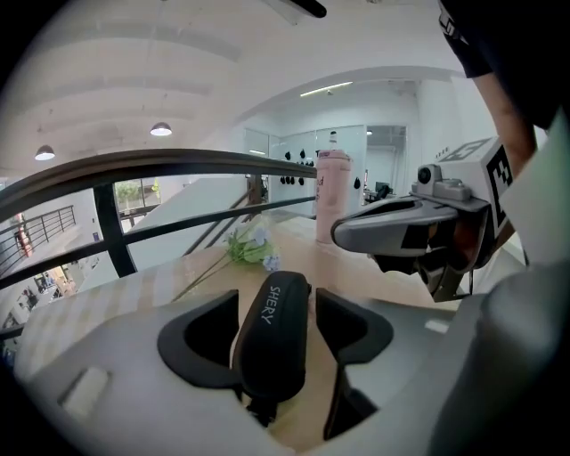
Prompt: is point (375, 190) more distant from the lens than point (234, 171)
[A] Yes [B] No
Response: A

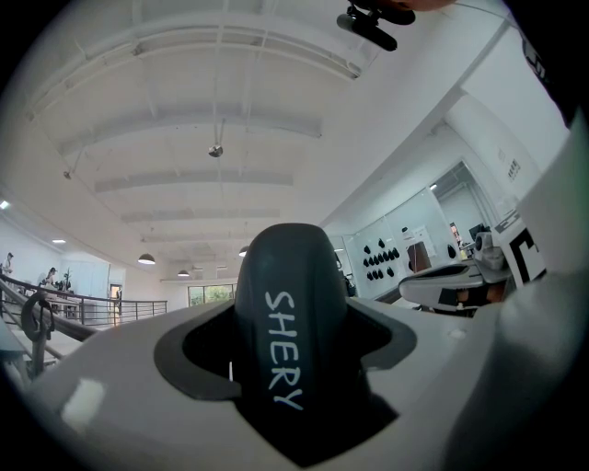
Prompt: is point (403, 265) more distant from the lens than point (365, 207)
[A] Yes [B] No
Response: B

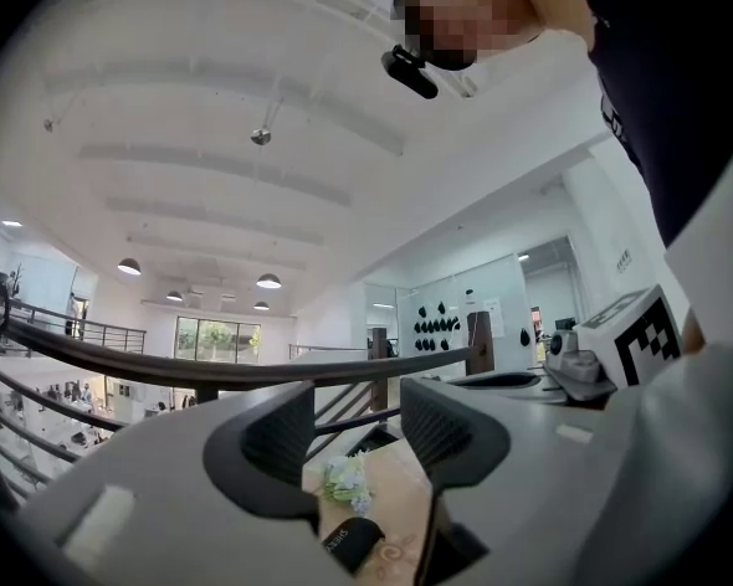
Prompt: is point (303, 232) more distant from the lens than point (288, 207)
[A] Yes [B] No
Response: A

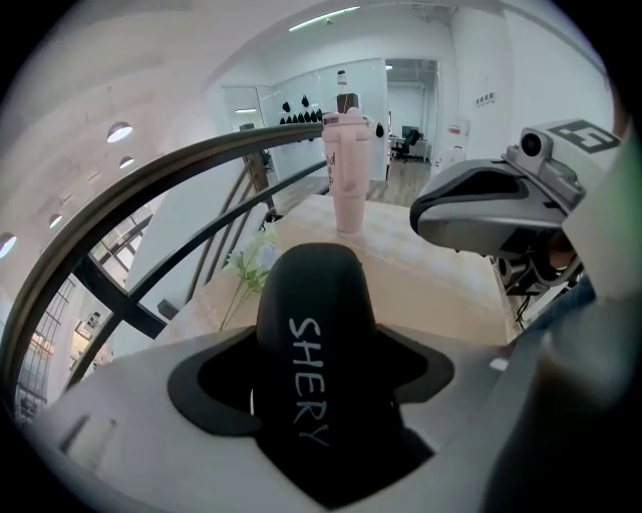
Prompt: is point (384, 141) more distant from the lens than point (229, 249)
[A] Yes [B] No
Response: A

